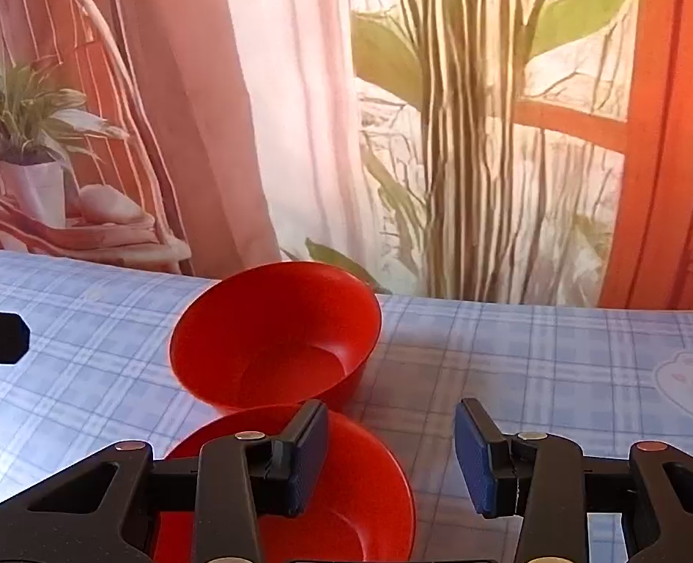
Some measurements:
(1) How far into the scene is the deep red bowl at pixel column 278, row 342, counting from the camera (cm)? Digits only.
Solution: 34.4
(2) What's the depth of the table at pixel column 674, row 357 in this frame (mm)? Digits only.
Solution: 294
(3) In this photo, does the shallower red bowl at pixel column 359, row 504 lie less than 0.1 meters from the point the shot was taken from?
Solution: No.
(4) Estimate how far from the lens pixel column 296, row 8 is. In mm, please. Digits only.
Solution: 349
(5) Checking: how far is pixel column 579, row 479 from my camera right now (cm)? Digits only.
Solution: 7.6
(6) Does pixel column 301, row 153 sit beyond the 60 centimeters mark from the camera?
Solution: No.
